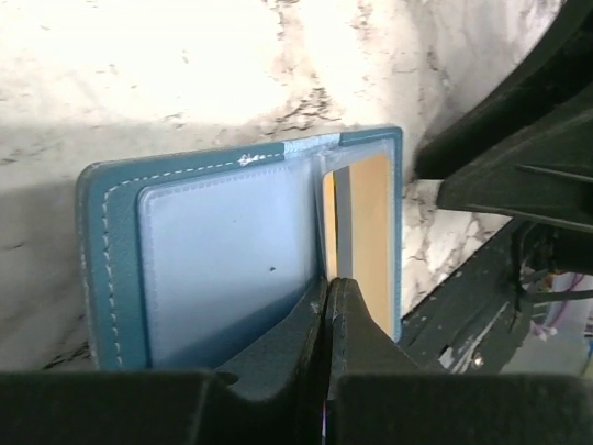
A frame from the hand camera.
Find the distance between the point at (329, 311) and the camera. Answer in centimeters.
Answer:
Around 11.2 centimetres
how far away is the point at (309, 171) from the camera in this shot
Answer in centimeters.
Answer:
Around 13.6 centimetres
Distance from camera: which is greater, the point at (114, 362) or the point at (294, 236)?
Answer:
The point at (294, 236)
